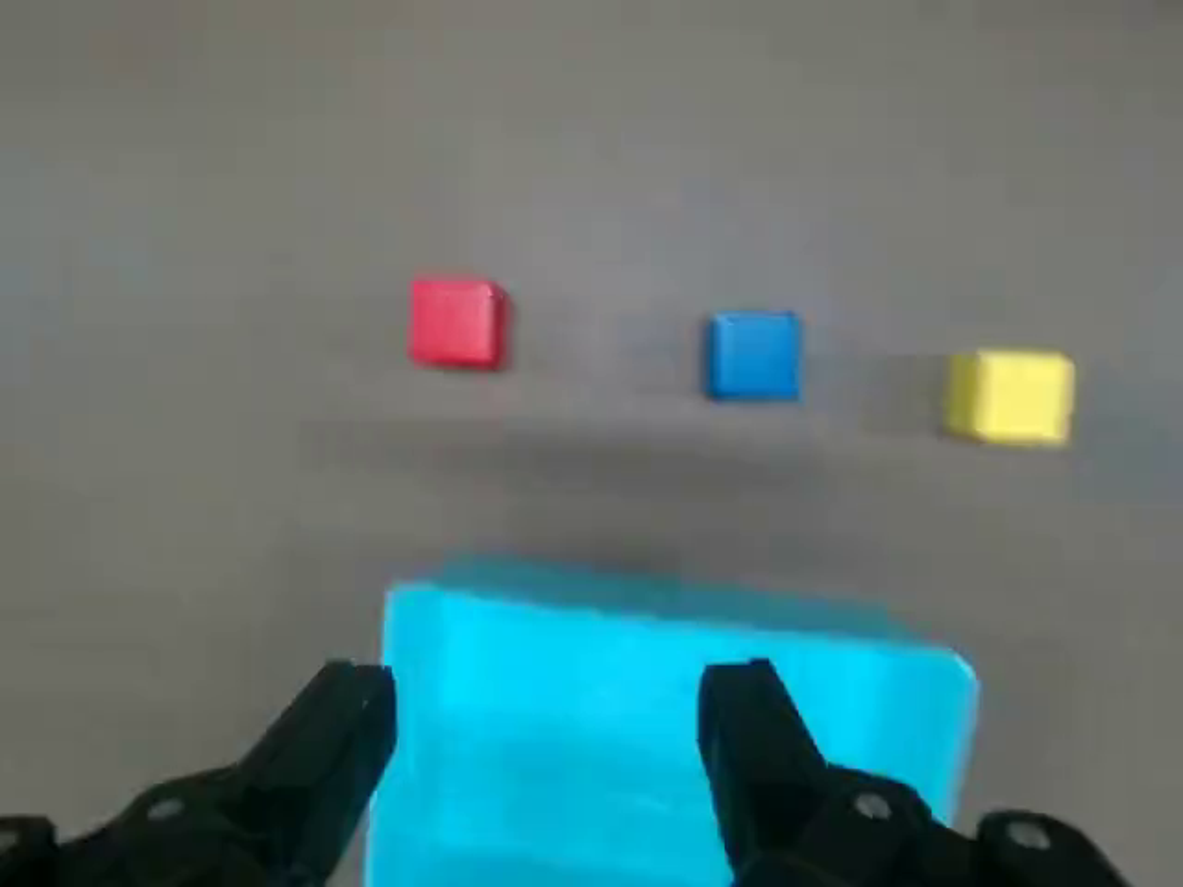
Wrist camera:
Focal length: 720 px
Would moving the yellow block at (1012, 398) a bit to the left, as the camera sees it, bring it sideways closer to the blue block at (753, 346)?
Answer:
yes
Starting at the blue block at (753, 346) in the picture, which direction, left or right, leads horizontally to the yellow block at (1012, 398)?
Answer:
right
